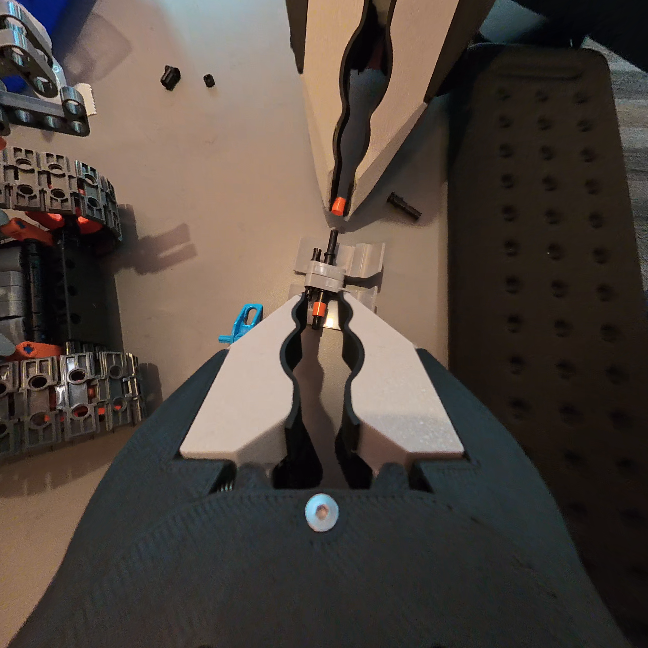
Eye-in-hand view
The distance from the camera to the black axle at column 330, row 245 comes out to 0.164 metres.
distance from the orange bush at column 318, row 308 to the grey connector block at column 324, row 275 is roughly 0.020 metres
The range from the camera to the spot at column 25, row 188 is 0.140 metres.
